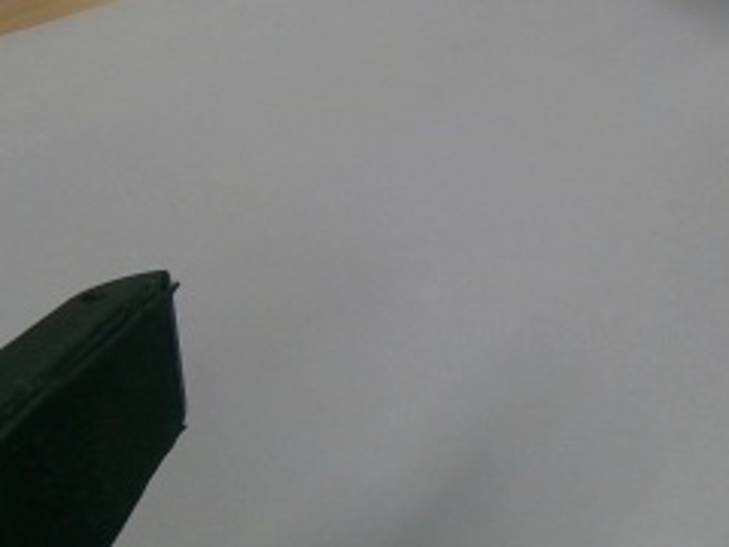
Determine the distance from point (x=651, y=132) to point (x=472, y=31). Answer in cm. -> about 11.3 cm
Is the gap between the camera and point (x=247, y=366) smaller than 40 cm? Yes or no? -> yes
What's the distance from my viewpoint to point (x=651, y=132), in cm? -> about 27.1 cm
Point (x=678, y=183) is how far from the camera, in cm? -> about 24.8 cm
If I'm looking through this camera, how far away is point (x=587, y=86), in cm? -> about 29.8 cm
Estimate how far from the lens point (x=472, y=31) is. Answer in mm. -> about 336 mm
